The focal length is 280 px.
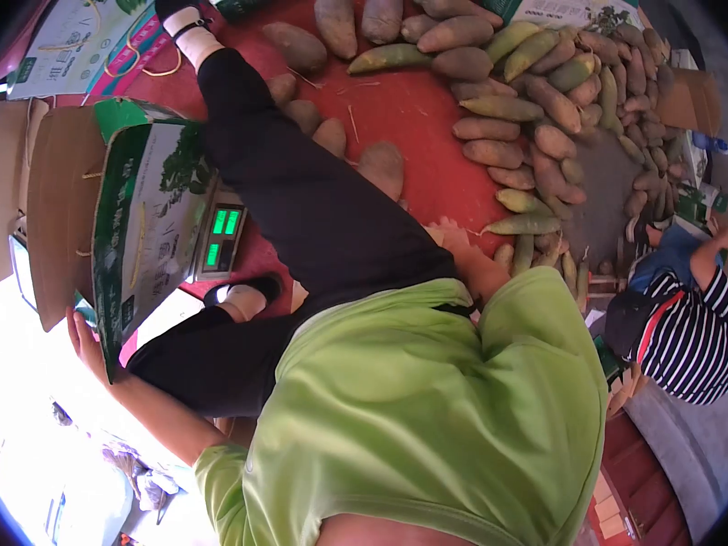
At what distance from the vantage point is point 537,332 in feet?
0.676

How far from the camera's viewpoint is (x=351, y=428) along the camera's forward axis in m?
0.190

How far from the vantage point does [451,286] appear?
34.4cm

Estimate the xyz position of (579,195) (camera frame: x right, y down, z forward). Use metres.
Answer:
(0.608, -0.219, 0.593)

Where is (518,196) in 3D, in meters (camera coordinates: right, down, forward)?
(0.379, -0.187, 0.591)

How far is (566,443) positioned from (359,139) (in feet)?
2.031

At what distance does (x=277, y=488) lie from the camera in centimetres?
17.9

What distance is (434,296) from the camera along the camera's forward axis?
335 mm

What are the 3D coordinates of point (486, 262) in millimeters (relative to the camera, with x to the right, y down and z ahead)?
(194, -16, 414)

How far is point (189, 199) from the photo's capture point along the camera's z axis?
38.9 cm

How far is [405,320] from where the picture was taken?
0.302m

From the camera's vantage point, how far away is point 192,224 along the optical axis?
0.460m

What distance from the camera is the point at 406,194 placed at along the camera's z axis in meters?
0.631
